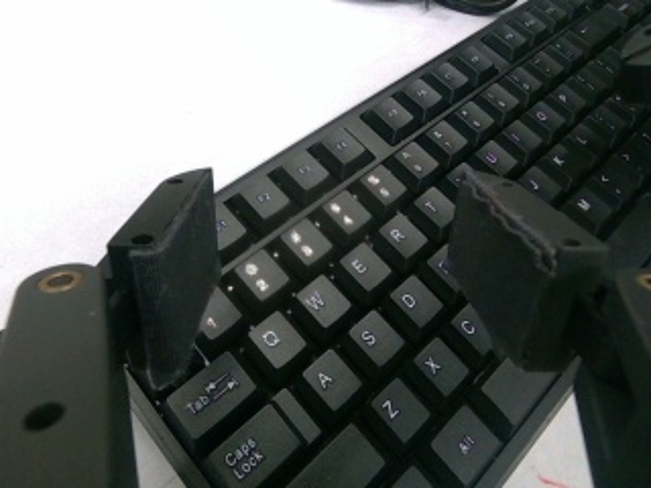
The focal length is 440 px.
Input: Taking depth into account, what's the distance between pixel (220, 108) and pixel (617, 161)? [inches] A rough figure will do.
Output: I get 7 inches.
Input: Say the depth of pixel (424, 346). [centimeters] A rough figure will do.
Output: Roughly 14 centimeters.
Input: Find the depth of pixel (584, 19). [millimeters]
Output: Roughly 231 millimeters from the viewpoint.
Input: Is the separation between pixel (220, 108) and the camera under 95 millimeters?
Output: no
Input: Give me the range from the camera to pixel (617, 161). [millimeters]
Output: Its depth is about 188 millimeters.
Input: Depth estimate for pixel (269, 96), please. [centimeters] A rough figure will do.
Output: 20 centimeters or so.
